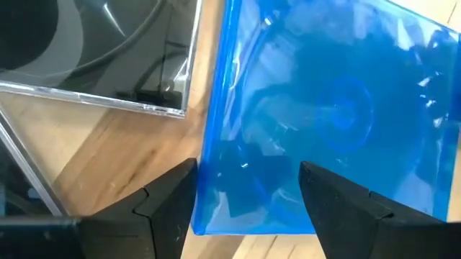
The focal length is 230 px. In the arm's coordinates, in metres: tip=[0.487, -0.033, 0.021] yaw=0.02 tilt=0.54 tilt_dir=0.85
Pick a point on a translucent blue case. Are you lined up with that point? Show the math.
Translucent blue case: pixel (324, 122)
Going straight down, the gripper lands at: (253, 172)
Error right in the image ~ 0.036 m
Error up in the image ~ 0.024 m
Image right, in the arm's axes = (cos(yaw), sin(yaw)) = (cos(0.02), sin(0.02)) = (1.000, 0.020)
Image up, in the arm's axes = (-sin(yaw), cos(yaw)) = (-0.020, 1.000)
Move = error right * image right + error up * image up = 0.036 * (1.000, 0.020) + 0.024 * (-0.020, 1.000) = (0.036, 0.025) m
Target = tip + move = (0.487, -0.033) + (0.036, 0.025) = (0.523, -0.008) m
Length of the move = sqrt(0.036**2 + 0.025**2) = 0.044 m
Lined up (within 0.02 m)? 0.044 >= 0.02, so no
